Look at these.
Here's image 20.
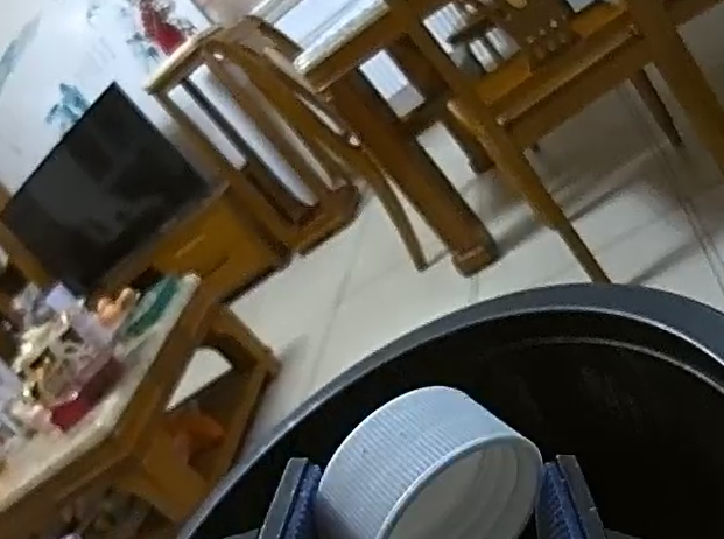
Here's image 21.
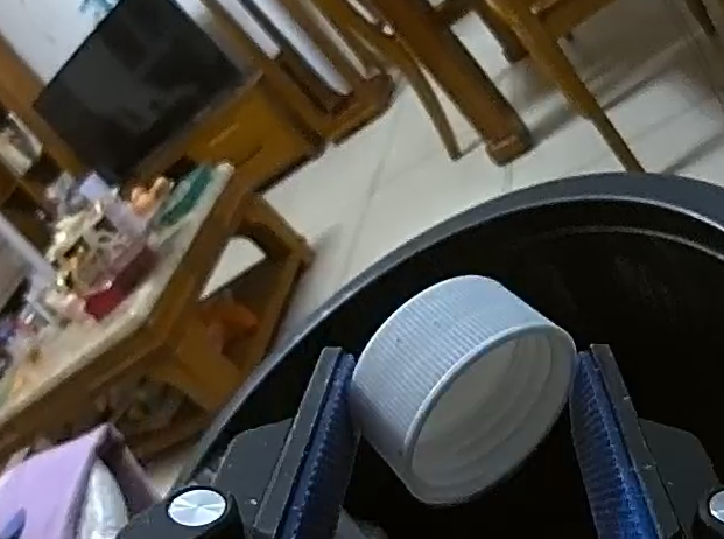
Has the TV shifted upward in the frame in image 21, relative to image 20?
Yes
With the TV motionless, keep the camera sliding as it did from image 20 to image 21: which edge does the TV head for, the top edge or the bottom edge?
The top edge
